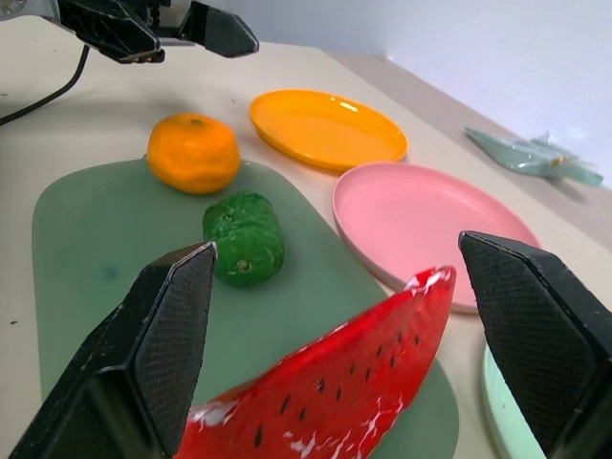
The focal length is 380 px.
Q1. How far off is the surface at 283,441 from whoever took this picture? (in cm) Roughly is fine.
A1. 14 cm

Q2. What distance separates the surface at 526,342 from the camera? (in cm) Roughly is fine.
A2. 7 cm

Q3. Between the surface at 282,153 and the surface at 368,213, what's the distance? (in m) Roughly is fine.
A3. 0.12 m

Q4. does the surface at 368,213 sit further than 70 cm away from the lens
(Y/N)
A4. N

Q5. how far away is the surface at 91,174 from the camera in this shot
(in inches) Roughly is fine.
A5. 12 in

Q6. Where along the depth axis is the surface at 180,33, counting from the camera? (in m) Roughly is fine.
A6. 0.31 m

